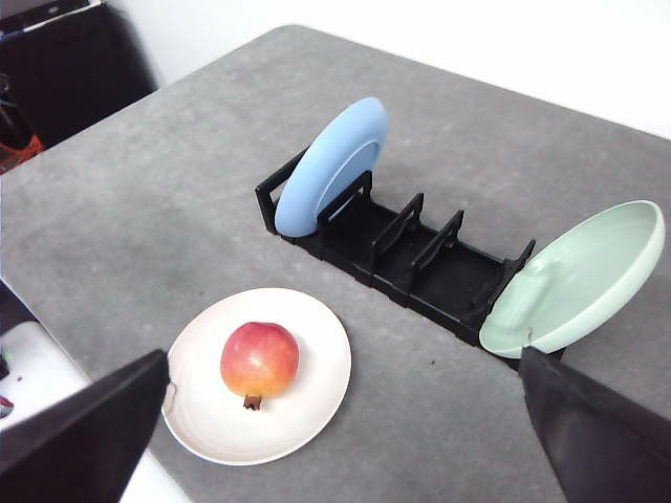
Query: Along the viewing direction, how far away is the surface at [152, 196], in cm? Reply in plain English.
Result: 72.8 cm from the camera.
Query: Roughly how much farther back than the surface at [635, 438] is the surface at [415, 175], in cm? Reply in plain English.
Result: My estimate is 63.0 cm.
Query: How far does the camera sit from the surface at [306, 56], in cm? Reply in plain English.
Result: The depth is 98.0 cm.
Query: Distance of the surface at [305, 23] from the lens, in cm? Reply in plain English.
Result: Maybe 106.2 cm.
Query: How far into the scene is the surface at [485, 473], counting from the camera, in cm? Reply in plain English.
Result: I'd estimate 43.4 cm.
